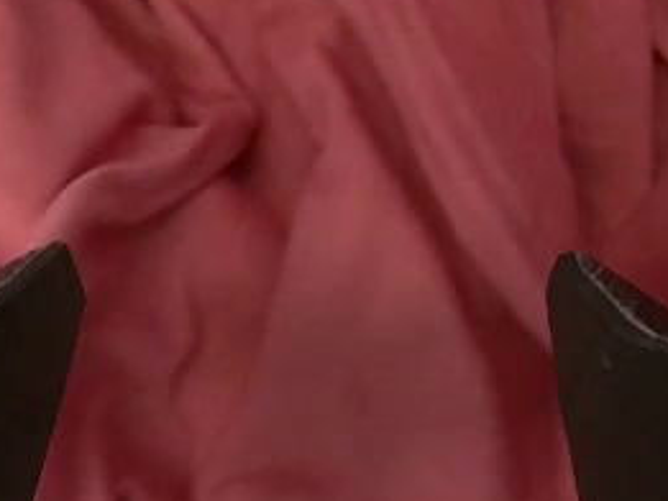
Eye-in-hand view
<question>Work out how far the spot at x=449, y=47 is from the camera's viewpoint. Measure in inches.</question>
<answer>roughly 7.7 inches</answer>
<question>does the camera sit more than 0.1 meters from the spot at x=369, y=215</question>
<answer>yes</answer>
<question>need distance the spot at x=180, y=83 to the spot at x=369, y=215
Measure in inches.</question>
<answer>roughly 2.5 inches</answer>
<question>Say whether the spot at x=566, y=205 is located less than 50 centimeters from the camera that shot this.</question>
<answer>yes</answer>
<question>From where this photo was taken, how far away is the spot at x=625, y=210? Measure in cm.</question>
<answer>roughly 21.9 centimeters</answer>
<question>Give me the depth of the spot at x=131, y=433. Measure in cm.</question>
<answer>roughly 20.8 centimeters</answer>
